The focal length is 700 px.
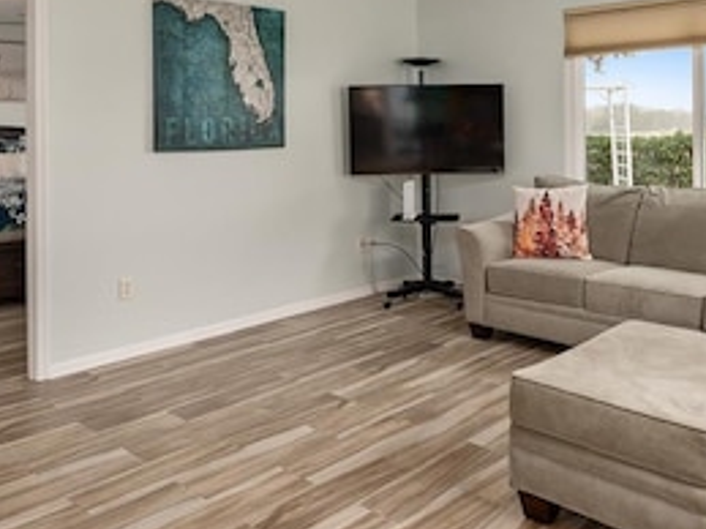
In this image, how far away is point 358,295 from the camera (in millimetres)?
5360

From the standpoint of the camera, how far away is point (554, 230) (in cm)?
414

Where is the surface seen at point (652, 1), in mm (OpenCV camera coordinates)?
(1885, -1641, 4044)

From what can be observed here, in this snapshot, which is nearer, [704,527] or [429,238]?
[704,527]

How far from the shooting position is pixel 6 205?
560cm

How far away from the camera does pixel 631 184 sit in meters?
4.52

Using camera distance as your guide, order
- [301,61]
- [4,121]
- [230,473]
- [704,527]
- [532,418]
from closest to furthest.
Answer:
[704,527], [532,418], [230,473], [301,61], [4,121]

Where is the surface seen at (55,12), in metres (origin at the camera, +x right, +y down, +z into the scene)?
(-1.52, -1.32, 3.67)

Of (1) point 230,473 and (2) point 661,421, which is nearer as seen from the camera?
(2) point 661,421

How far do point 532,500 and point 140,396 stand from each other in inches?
79.1

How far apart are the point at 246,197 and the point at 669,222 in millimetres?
2597

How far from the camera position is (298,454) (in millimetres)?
2911

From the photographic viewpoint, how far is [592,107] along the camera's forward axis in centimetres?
462

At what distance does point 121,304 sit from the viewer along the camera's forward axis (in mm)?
4145

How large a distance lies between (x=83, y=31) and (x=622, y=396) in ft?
10.6

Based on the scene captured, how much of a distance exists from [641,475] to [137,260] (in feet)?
9.86

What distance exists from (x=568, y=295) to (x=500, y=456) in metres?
1.25

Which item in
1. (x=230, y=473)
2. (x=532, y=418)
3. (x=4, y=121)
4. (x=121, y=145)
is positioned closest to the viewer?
(x=532, y=418)

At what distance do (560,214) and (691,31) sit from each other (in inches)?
53.9

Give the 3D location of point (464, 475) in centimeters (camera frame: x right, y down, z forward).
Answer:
(42, 74, 267)

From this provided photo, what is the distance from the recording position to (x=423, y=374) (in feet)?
12.1

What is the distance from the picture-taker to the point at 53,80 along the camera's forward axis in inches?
146

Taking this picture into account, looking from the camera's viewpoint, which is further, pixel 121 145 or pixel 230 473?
pixel 121 145
